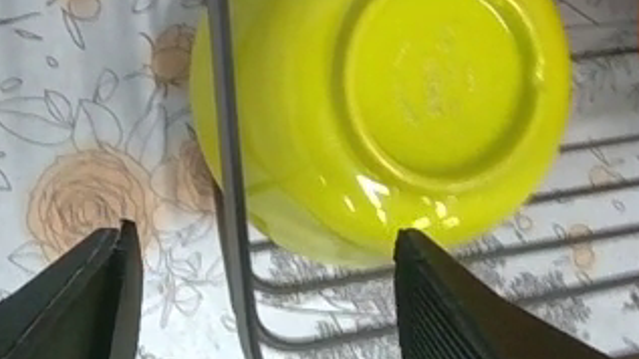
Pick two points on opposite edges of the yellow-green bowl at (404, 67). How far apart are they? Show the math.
Actual size: about 9.1 cm
Edge pixels: (238, 92), (570, 69)
Apparent size = sqrt((570 - 238)^2 + (92 - 69)^2) = 333 px
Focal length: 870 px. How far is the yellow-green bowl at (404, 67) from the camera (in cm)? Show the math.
Distance = focal length * actual size / apparent size = 870 * 9.1 / 333 = 23.8 cm
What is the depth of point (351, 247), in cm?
23.5
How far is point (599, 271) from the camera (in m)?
0.33
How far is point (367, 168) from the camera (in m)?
0.22
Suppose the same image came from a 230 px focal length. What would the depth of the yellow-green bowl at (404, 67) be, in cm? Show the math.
Distance = focal length * actual size / apparent size = 230 * 9.1 / 333 = 6.3 cm
